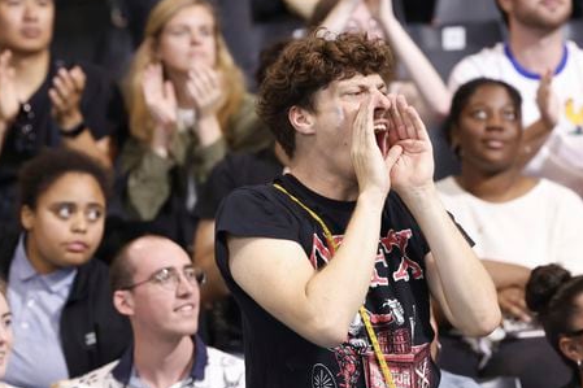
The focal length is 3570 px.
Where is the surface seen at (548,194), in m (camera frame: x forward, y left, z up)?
(11.01, -0.79, 0.00)

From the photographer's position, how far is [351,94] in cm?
646

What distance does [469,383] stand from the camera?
29.6ft

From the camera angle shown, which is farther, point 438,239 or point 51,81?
point 51,81

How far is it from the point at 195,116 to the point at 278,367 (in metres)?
5.50

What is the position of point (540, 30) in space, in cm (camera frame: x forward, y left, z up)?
(1243, -87, 57)

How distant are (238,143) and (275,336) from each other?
17.5 ft

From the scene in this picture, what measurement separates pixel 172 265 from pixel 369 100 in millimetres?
2911

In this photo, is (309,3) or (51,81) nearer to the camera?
(51,81)

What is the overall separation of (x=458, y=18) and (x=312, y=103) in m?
8.46

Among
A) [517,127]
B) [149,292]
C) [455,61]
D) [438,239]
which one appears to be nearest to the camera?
[438,239]

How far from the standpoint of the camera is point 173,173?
1164cm

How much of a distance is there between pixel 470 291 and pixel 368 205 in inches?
10.6

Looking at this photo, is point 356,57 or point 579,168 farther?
point 579,168

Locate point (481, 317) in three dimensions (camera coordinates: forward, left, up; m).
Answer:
(6.33, -0.34, -0.22)

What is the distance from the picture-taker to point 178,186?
1161cm

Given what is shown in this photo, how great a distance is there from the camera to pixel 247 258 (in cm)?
620

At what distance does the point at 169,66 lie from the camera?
1190cm

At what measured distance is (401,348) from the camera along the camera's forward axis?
6293 millimetres

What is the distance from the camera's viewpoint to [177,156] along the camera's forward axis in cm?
1165

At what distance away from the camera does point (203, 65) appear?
1164 cm

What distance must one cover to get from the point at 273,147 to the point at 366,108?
5051 millimetres

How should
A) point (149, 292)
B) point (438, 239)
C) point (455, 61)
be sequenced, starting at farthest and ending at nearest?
point (455, 61), point (149, 292), point (438, 239)
